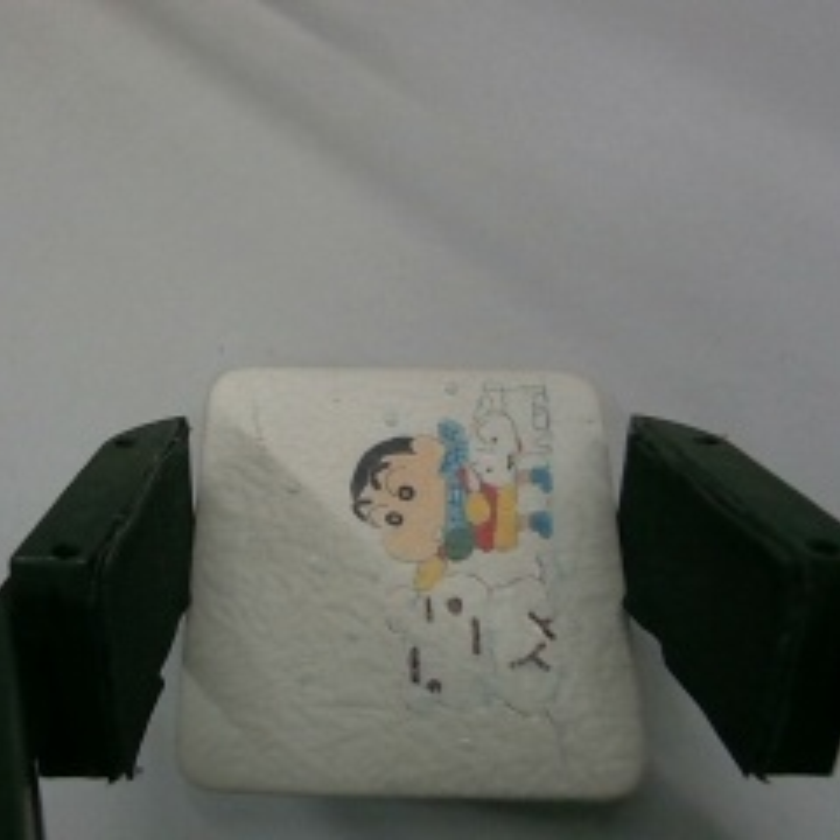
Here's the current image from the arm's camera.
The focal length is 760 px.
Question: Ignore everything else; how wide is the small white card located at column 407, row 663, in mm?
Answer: Somewhere near 48 mm.

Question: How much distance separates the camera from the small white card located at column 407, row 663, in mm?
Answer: Maybe 82 mm.

